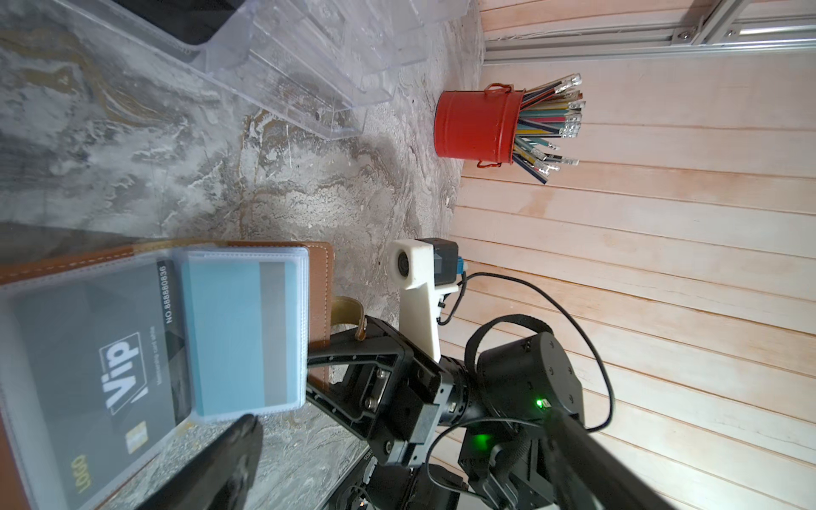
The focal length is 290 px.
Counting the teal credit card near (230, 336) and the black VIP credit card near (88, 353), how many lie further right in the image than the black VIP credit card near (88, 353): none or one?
one
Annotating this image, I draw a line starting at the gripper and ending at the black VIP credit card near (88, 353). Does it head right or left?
left
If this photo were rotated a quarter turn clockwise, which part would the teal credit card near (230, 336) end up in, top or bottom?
top
